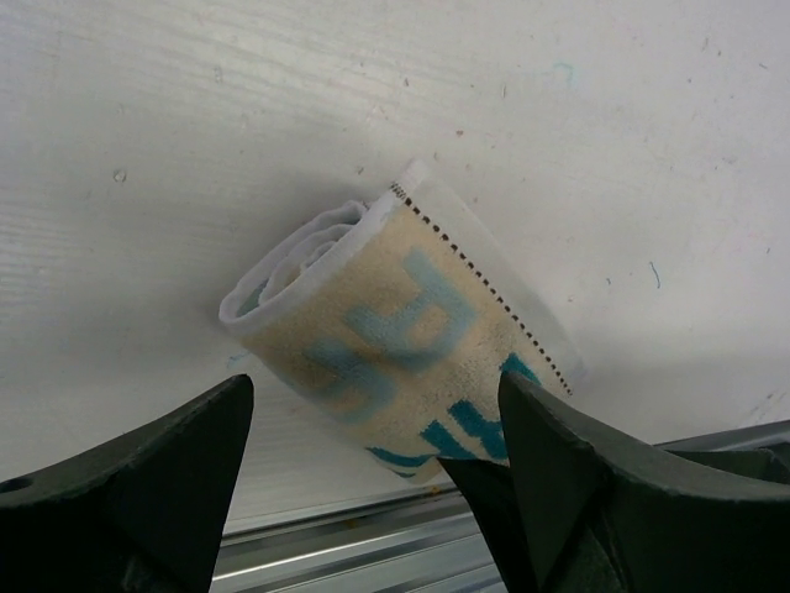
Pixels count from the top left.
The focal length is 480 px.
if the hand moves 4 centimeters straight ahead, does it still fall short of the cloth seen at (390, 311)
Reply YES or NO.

NO.

